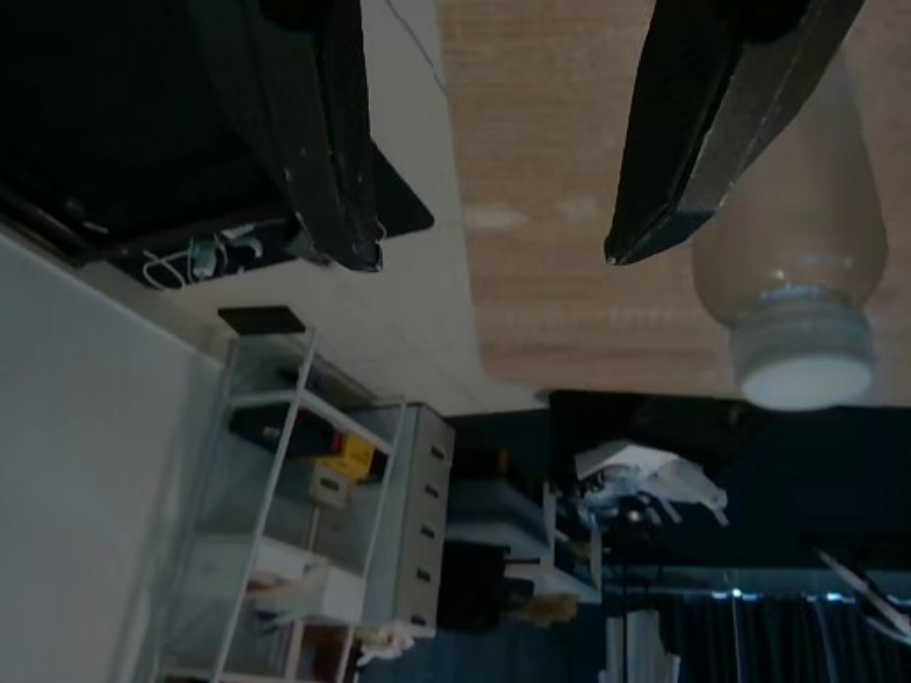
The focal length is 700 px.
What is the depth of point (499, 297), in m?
0.384
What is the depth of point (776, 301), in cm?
15.6
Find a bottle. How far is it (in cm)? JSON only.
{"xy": [790, 257], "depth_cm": 16.0}
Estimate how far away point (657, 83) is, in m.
0.085
